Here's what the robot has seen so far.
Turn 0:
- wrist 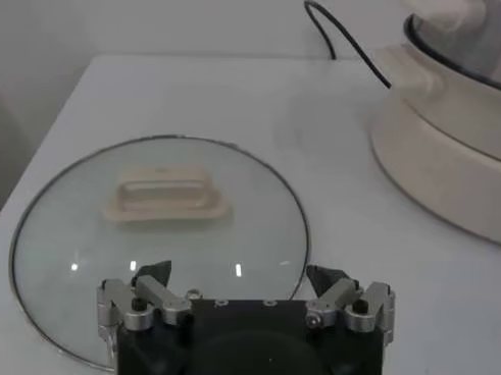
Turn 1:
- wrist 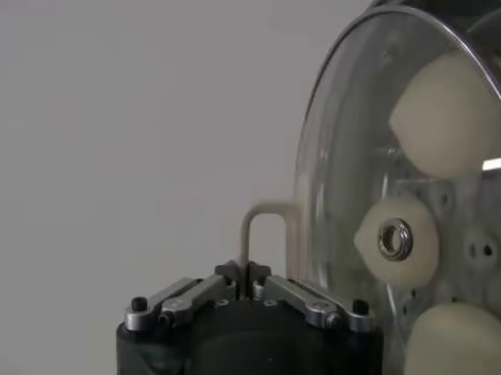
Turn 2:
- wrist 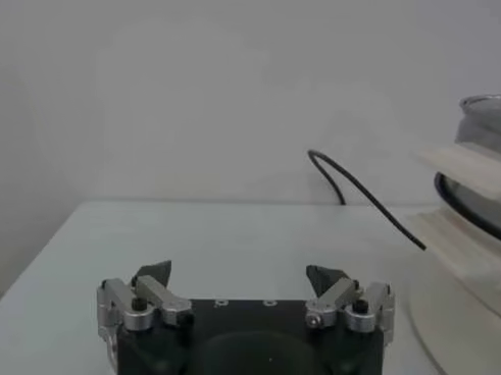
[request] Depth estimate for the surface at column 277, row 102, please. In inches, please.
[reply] 20.9
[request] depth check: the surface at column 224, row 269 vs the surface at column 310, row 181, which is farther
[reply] surface at column 310, row 181
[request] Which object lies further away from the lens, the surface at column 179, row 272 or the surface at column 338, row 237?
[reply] surface at column 338, row 237
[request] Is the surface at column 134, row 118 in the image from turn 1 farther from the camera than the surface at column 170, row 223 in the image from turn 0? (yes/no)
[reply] yes
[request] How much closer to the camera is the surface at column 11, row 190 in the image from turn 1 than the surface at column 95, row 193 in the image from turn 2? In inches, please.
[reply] 3.9
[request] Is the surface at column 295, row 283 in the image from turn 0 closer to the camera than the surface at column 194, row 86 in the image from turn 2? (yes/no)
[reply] yes
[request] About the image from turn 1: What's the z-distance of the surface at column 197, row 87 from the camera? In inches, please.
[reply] 20.5
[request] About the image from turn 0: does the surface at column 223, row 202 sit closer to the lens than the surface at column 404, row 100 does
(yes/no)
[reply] yes
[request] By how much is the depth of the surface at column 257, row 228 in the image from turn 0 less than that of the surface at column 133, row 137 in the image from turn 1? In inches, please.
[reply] 5.9
